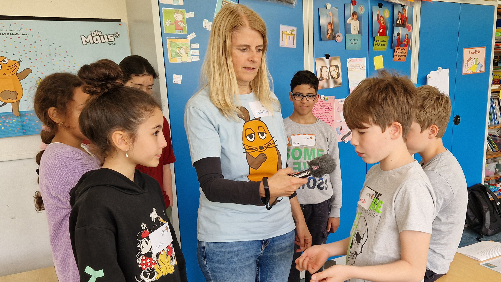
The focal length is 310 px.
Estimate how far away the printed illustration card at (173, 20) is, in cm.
189.7
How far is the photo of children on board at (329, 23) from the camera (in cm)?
242.6
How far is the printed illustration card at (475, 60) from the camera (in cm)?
319.1
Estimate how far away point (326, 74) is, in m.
2.496
